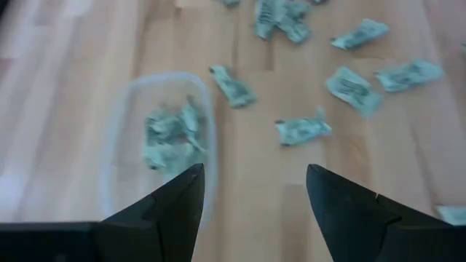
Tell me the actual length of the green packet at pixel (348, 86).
around 56 mm
